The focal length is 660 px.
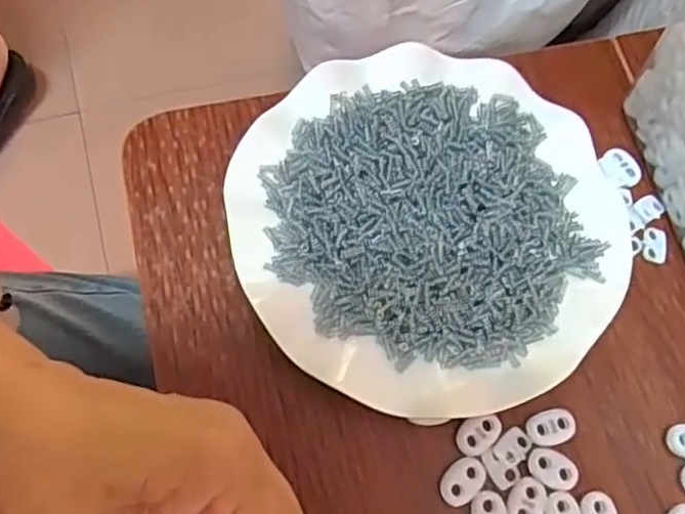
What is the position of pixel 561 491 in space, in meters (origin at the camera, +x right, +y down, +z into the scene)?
(0.098, 0.105, 0.296)

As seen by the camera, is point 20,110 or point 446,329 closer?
point 446,329

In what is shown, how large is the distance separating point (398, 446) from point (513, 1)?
54.6 centimetres

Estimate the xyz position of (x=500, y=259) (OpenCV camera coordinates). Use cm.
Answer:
(7.5, 0.1, 31.6)

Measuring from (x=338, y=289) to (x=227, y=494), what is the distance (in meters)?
0.131

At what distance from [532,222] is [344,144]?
10.0 cm

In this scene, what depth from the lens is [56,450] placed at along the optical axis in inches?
7.30

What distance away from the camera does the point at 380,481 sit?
296 millimetres

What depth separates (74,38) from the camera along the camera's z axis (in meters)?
1.117

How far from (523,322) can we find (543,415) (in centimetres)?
4.4

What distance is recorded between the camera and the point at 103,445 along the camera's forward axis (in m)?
0.190

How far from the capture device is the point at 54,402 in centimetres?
19.6

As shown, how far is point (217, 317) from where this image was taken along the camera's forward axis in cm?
31.9

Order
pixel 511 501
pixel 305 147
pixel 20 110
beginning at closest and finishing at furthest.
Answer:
1. pixel 511 501
2. pixel 305 147
3. pixel 20 110

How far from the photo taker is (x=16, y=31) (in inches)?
42.47

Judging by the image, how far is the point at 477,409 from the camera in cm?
28.8

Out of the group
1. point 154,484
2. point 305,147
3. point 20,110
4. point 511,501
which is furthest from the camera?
point 20,110

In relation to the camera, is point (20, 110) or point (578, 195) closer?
point (578, 195)

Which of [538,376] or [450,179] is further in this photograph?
[450,179]

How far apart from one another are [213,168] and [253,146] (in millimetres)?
36

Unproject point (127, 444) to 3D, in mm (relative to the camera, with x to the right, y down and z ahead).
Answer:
(-63, 55, 192)

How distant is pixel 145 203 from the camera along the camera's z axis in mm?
333

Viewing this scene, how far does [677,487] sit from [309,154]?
23.2 centimetres
